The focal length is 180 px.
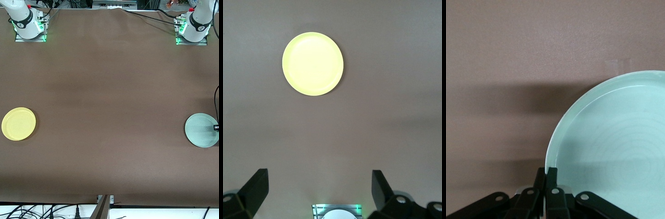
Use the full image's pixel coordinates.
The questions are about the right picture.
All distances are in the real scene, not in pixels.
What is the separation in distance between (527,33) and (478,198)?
0.174 meters

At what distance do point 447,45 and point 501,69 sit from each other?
0.170ft

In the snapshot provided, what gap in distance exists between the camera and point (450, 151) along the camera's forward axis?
17.8 cm

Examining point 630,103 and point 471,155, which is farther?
point 471,155

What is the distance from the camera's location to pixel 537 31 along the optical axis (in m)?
0.154

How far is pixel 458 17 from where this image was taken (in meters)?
0.154

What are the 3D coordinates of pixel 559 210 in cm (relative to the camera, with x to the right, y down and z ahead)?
(0.2, 5.2, 9.0)

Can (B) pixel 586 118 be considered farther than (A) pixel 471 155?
No

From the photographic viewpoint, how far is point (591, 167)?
0.159 metres

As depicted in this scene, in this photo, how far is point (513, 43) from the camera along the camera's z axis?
156mm

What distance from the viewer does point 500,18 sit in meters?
0.153

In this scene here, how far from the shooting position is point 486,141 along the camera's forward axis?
0.175m

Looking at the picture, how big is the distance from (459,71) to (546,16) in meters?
0.093

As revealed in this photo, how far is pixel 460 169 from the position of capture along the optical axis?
0.595 ft

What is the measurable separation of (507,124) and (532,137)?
0.089ft

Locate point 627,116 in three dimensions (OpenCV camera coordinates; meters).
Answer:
(0.062, 0.006, 0.151)
